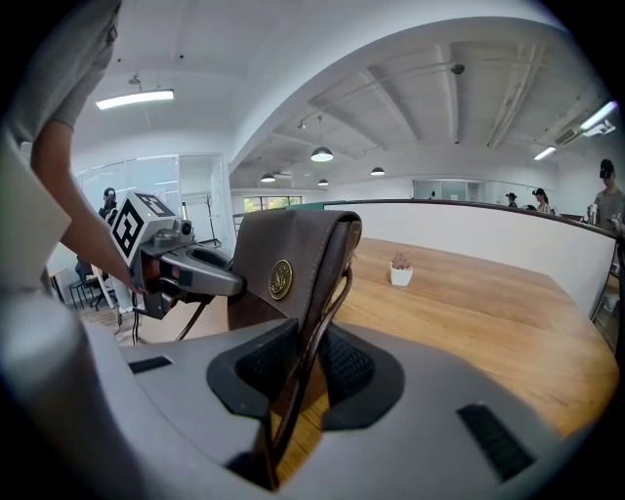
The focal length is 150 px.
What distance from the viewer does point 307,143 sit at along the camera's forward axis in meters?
4.266

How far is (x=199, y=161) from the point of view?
8.343 ft

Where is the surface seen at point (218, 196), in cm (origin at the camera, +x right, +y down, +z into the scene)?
(-238.7, -126.6, 318.7)

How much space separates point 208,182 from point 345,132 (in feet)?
14.230

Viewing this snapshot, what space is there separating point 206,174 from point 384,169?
19.917ft

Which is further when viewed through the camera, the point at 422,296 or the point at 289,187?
the point at 289,187

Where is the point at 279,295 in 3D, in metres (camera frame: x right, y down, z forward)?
(-0.027, 0.038, 0.113)

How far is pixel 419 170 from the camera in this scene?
4.348 m

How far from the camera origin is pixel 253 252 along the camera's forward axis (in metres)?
0.133

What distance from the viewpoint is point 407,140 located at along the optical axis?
400.5cm

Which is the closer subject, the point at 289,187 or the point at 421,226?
the point at 421,226

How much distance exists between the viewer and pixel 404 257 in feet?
1.101

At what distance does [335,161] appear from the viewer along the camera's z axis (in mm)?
5651

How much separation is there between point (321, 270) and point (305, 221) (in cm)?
4.1

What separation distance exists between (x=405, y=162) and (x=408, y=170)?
0.316m

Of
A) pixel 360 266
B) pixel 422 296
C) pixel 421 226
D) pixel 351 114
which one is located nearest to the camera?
pixel 422 296

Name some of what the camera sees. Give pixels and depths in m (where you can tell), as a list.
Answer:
- strap [299,382]
- backpack [288,263]: 0.113 m

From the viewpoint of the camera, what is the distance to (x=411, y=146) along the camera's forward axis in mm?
4187
